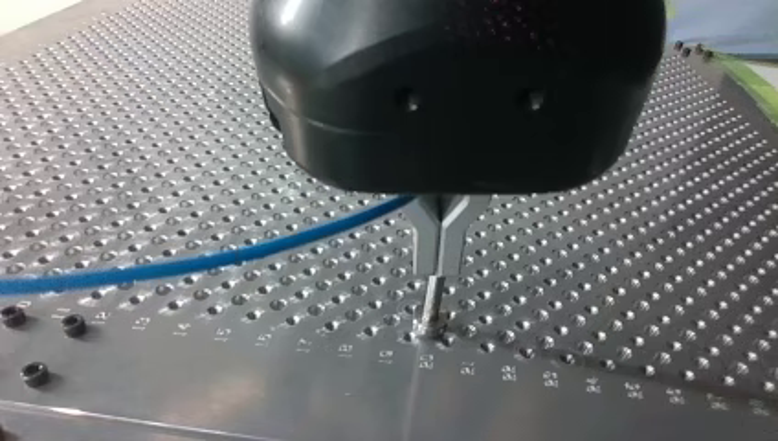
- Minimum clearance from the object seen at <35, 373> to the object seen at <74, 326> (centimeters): 2
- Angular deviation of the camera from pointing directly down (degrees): 56
